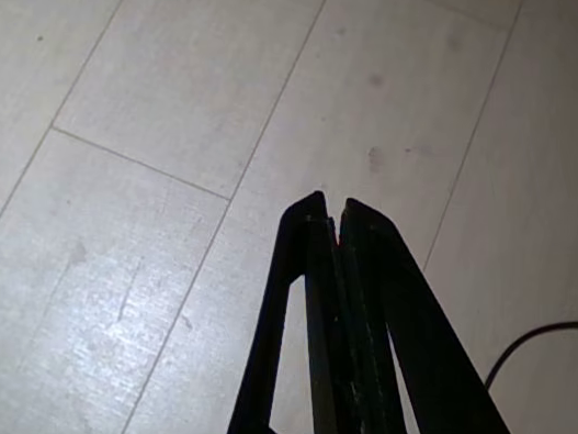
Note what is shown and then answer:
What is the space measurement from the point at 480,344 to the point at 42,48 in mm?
537

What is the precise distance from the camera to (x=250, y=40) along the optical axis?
2.509 ft

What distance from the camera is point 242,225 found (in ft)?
2.30

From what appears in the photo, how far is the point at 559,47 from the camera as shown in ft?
2.58

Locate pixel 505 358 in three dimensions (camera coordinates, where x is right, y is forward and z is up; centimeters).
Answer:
(20.7, 67.4, -13.5)

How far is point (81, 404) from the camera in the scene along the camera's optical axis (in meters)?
0.64

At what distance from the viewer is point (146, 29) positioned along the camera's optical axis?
75.9cm

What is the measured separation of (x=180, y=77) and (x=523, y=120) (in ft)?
1.20

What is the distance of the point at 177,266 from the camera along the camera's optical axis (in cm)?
68.3

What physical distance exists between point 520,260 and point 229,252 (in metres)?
0.29

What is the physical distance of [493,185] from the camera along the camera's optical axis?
732 millimetres

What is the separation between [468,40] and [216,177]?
318mm

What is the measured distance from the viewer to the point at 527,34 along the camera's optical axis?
0.79 m

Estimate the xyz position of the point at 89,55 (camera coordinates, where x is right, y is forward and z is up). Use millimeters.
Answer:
(-209, 745, 169)

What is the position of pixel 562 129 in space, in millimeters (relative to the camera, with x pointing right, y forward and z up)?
(290, 758, 93)

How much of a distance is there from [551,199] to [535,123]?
8.5 centimetres

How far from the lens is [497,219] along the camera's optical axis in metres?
0.72

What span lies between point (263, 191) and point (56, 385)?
269 mm
